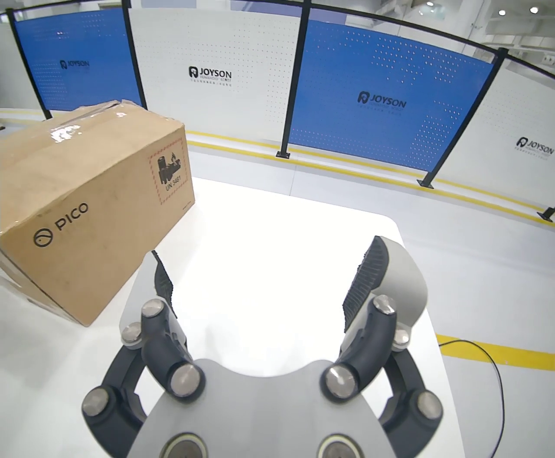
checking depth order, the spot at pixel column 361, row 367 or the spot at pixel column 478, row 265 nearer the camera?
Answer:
spot at pixel column 361, row 367
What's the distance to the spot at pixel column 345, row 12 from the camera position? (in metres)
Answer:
1.48
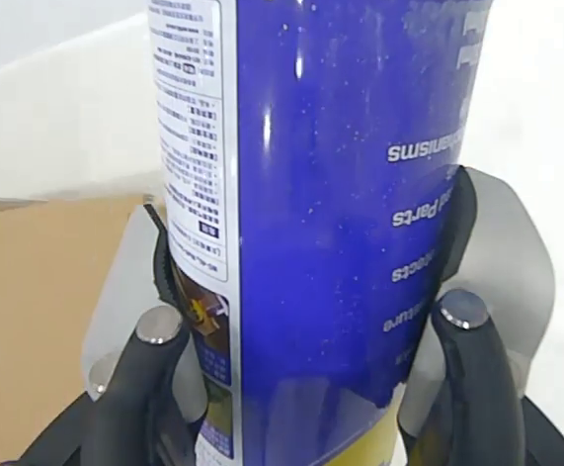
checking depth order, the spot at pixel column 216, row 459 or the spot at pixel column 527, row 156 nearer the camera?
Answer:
spot at pixel column 216, row 459
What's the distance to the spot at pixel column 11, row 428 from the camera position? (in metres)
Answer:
0.25
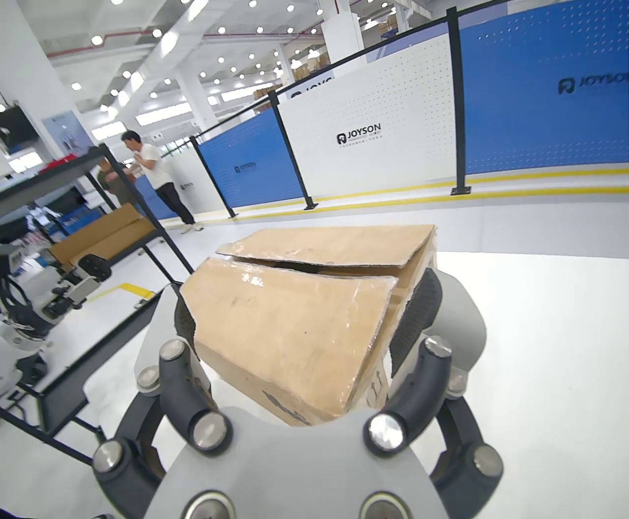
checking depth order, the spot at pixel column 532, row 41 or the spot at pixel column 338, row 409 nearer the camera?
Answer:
spot at pixel column 338, row 409
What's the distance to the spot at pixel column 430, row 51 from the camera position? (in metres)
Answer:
1.55
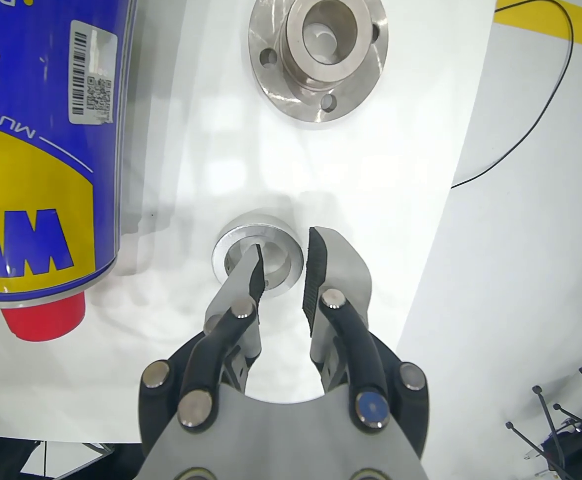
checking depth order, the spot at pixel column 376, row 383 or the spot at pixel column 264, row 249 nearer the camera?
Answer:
spot at pixel column 376, row 383
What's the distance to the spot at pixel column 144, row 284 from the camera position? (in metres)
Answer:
0.15
